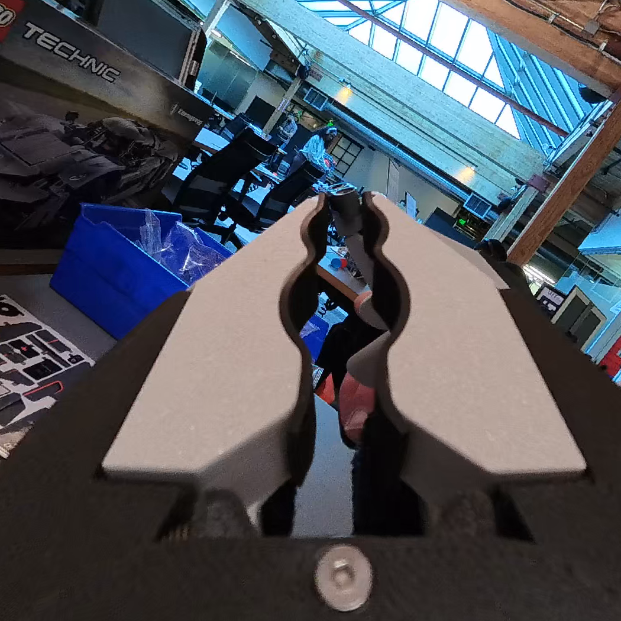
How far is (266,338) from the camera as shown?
0.281ft

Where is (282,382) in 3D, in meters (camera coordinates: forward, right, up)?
(0.078, -0.004, -0.010)

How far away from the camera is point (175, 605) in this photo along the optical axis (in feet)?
0.174

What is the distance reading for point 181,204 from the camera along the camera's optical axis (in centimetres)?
251.1

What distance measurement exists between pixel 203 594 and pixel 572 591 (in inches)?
1.46

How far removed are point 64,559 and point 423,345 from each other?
0.056 meters

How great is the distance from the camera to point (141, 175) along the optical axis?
66.5 cm

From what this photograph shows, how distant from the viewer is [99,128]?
1.772 ft

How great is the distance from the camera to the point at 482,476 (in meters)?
0.064

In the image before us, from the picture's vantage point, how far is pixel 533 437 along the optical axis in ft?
0.222

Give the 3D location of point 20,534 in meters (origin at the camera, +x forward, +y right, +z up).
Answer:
(0.064, -0.034, -0.025)

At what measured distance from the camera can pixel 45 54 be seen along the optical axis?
42.6 cm

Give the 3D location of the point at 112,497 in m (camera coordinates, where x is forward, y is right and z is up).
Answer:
(0.066, -0.024, -0.022)

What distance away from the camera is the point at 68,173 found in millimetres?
554
